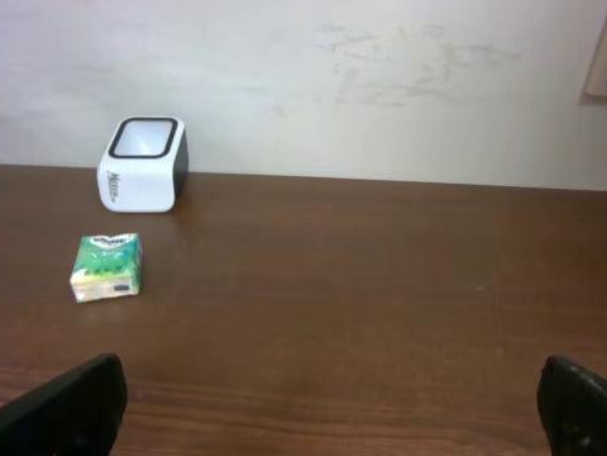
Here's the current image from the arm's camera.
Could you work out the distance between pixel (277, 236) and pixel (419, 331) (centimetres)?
20.3 centimetres
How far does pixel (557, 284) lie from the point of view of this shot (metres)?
Maybe 0.406 metres.
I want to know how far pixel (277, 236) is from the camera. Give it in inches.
Looks like 19.0 inches.
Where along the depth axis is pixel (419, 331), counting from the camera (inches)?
Somewhere near 13.6 inches.
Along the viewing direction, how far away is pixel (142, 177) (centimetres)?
I'd estimate 50.4 centimetres.
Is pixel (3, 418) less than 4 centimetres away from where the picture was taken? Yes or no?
no
